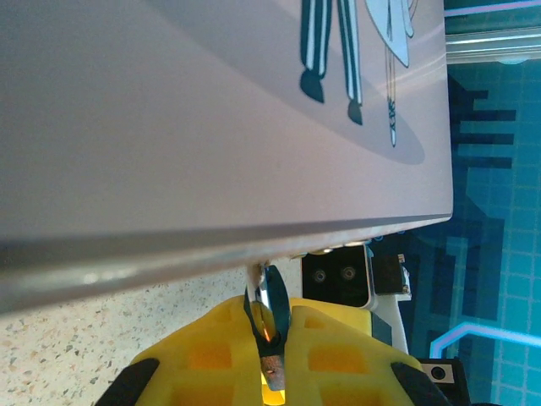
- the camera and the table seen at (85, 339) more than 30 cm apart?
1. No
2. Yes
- 1
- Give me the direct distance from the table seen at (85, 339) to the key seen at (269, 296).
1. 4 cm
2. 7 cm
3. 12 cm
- 3
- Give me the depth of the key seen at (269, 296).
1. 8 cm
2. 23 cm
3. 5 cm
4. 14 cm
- 1
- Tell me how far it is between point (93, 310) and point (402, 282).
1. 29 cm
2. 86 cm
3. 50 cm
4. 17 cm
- 4
